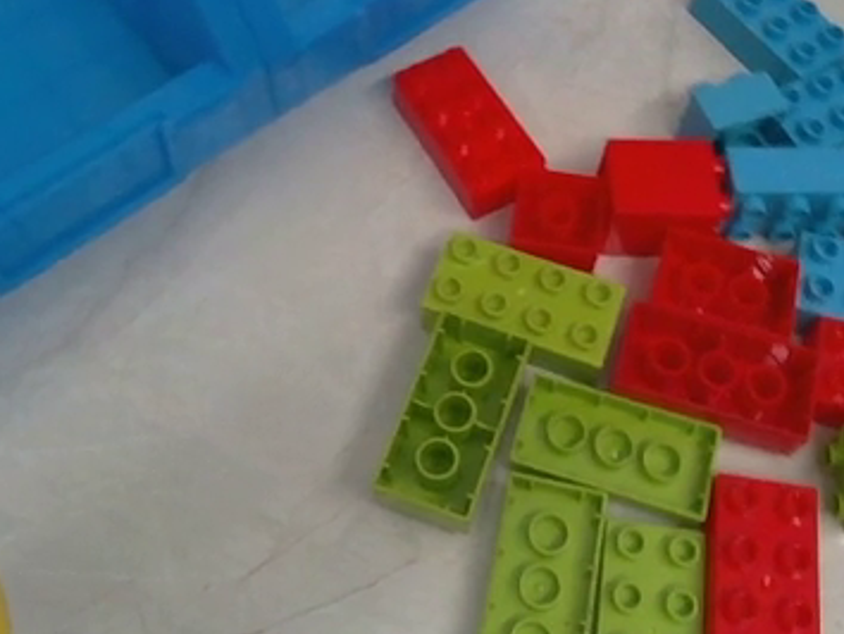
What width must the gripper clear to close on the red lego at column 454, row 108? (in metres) Approximately 0.034 metres.
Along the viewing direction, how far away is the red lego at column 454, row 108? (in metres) Looks like 0.357 metres.
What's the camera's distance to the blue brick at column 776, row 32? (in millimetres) It's 377 millimetres away.
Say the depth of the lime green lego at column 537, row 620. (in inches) Its depth is about 10.8 inches.
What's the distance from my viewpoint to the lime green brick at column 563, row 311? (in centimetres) The lime green brick at column 563, row 311 sits about 31.6 centimetres away.
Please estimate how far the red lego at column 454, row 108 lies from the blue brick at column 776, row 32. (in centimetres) Looks like 13.6 centimetres.
